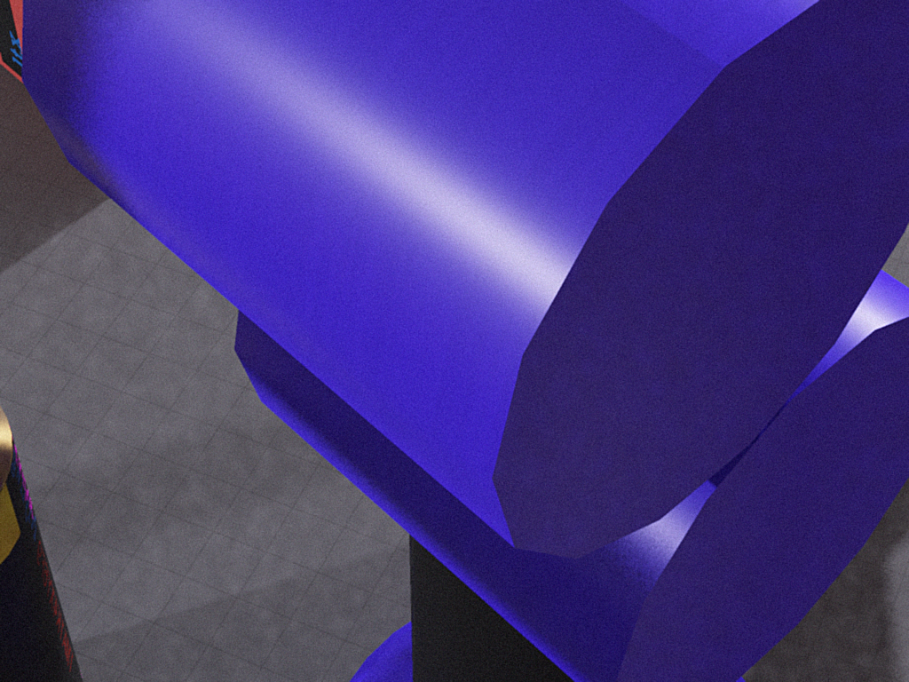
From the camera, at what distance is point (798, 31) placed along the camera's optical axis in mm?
209

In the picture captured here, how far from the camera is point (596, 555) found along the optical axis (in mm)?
287

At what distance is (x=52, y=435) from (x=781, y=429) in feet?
1.086

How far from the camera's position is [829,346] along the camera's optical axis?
27.6 cm

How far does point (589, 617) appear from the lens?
294 millimetres

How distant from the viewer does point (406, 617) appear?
0.525 m

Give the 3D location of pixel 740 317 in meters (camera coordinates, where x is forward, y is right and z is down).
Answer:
(0.245, 0.038, -0.003)

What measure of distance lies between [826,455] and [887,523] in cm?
25.2

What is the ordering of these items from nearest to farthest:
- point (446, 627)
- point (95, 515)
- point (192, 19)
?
point (192, 19)
point (446, 627)
point (95, 515)

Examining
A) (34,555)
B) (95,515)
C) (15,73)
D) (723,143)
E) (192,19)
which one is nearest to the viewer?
(723,143)

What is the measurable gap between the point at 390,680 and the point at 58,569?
117 millimetres

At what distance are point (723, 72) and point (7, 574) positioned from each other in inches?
10.05

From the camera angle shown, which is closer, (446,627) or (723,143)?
(723,143)

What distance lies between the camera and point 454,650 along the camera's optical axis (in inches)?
14.45

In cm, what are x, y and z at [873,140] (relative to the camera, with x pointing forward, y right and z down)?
(24.3, 5.4, -2.6)

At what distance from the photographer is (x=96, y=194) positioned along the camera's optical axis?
0.632m

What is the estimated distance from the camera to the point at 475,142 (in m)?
0.210

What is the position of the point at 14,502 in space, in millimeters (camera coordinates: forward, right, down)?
(403, -95, 35)

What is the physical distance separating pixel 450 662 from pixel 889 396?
0.361 feet

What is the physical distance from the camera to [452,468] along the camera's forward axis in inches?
9.10

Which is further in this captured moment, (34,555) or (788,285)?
(34,555)

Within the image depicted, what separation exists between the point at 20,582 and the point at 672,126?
0.846 feet

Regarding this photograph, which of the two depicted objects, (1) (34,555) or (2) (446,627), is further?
(1) (34,555)
